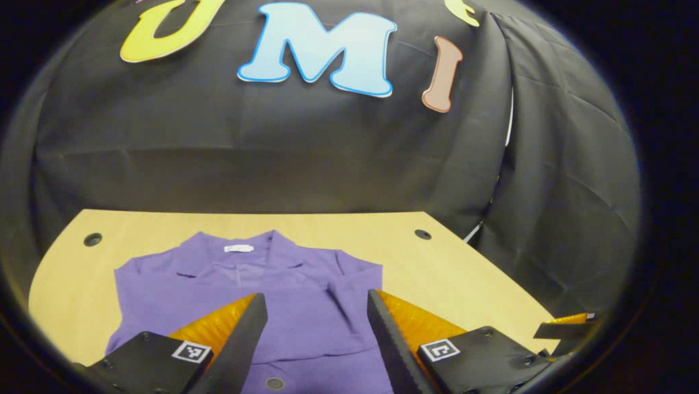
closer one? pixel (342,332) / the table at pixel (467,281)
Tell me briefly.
Should be pixel (342,332).
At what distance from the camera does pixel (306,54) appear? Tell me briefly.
Close to 16.2 inches.
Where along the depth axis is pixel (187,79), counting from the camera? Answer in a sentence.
It's about 13.3 inches away.
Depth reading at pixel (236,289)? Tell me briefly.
11.2 inches from the camera.
